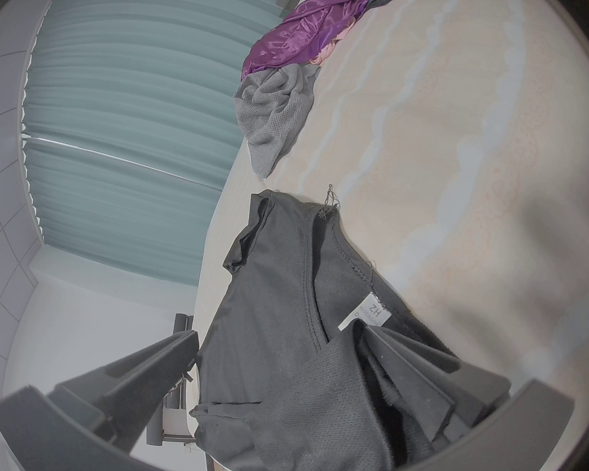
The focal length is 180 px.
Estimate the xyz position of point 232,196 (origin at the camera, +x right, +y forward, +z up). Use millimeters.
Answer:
(-230, 648, 146)

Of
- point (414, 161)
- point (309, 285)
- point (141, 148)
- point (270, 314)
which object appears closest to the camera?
point (414, 161)

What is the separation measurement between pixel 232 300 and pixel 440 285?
319mm

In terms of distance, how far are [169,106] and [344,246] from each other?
5.483 ft

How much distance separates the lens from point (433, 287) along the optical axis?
74mm

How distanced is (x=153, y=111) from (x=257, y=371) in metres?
1.751

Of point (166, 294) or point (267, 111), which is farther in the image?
point (166, 294)

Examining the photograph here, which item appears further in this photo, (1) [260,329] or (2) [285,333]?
(1) [260,329]

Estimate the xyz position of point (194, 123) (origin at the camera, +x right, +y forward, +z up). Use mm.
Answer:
(-767, 1177, 902)

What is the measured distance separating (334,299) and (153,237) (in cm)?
230.8

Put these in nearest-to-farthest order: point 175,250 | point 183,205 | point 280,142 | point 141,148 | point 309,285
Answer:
point 309,285 → point 280,142 → point 141,148 → point 183,205 → point 175,250

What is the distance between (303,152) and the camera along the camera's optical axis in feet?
0.766

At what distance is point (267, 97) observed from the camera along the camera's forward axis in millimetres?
253

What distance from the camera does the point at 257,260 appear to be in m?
0.260

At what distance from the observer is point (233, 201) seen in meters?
0.597

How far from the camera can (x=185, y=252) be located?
199.8 cm

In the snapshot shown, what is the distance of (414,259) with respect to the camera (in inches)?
3.41

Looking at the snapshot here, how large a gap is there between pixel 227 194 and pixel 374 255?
2.613 ft

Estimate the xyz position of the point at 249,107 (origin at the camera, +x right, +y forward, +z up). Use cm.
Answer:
(-7.3, 27.0, 22.2)

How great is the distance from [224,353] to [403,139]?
1.245 feet

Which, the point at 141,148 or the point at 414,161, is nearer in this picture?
the point at 414,161

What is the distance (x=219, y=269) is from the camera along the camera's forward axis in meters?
0.485

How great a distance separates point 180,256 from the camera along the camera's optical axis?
201.8cm
